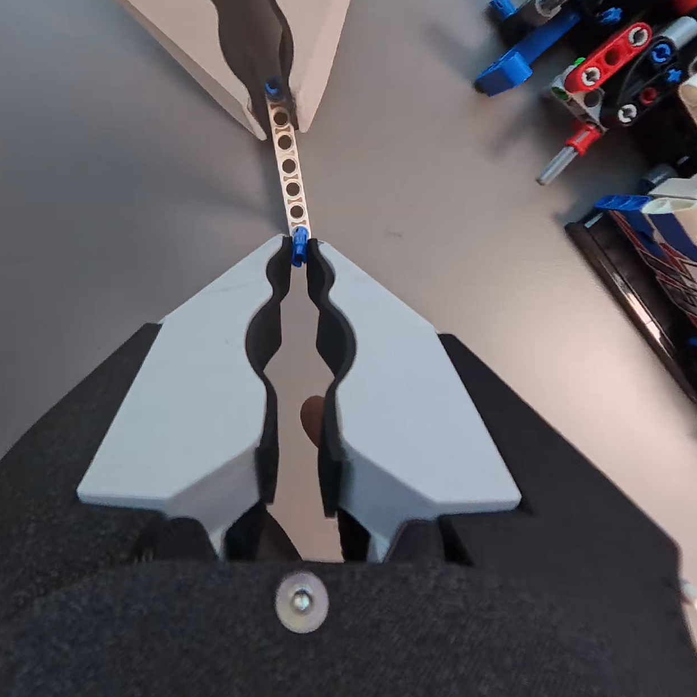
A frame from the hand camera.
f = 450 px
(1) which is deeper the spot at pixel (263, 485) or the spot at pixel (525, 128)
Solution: The spot at pixel (525, 128)
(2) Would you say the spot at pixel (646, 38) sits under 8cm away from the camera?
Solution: Nope
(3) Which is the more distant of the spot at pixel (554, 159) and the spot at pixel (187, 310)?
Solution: The spot at pixel (554, 159)
